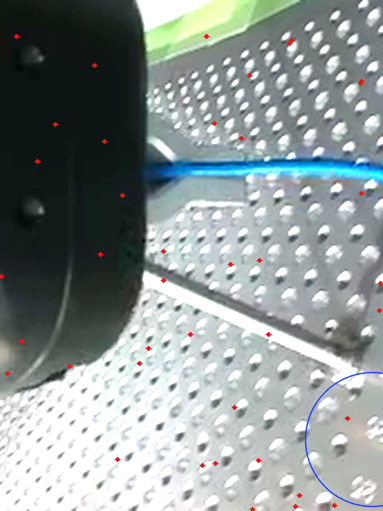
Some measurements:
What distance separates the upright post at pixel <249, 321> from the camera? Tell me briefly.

Approximately 23.0 centimetres.

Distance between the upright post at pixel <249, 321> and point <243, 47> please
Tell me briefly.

Straight line: 24.2 centimetres.

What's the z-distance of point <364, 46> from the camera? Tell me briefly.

31.5 centimetres.

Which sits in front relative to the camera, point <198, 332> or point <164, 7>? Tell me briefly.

Looks like point <198, 332>.

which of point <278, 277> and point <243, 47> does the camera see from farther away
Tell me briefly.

It's point <243, 47>.

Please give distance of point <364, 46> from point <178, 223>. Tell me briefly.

I'd say 15.0 centimetres.

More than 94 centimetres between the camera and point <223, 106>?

nope

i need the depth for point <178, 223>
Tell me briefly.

40.6 centimetres or so.

